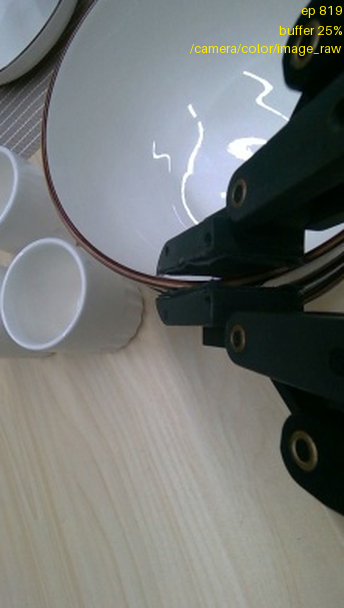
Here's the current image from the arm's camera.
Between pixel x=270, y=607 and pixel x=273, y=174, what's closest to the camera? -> That's pixel x=273, y=174.
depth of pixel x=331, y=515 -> 166 mm, roughly.
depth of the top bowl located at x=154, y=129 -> 186 mm.
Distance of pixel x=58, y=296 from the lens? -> Looks like 225 mm.
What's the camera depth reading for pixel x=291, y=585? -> 167 mm, roughly.
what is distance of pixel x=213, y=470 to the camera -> Looks like 194 mm.
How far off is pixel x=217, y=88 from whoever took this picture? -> 188 mm or so.
